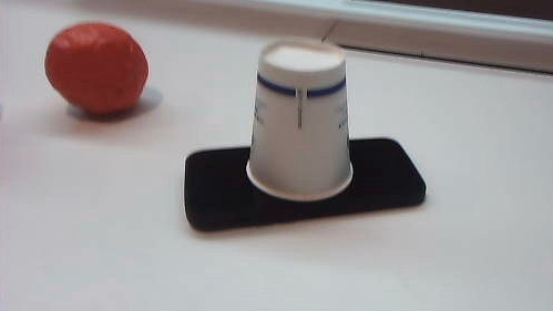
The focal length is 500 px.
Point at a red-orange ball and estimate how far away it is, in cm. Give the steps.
Position in the image: (94, 63)
Endpoints: (76, 106), (116, 26)
Size in pixels = sqrt((116 - 76)^2 + (106 - 26)^2) = 89 px
Actual size ≈ 7.1 cm
Distance from the camera = focal length * actual size / size in pixels = 500 * 7.1 / 89 = 39.9 cm
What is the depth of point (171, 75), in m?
0.502
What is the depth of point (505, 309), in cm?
27.9
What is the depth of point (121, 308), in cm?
26.6
